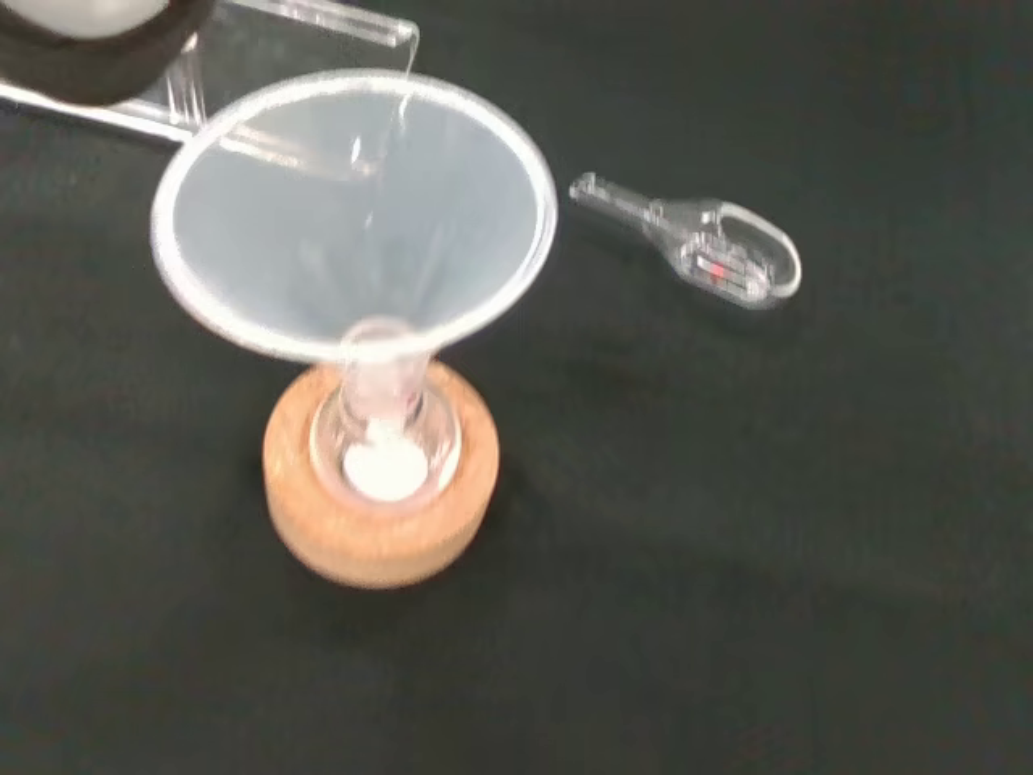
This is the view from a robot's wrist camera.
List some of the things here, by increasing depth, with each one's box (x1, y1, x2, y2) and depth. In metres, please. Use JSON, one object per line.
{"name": "round wooden base", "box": [263, 362, 499, 589], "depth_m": 0.316}
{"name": "clear plastic scoop", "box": [570, 173, 801, 310], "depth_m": 0.433}
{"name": "clear plastic tray", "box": [0, 0, 420, 142], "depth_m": 0.454}

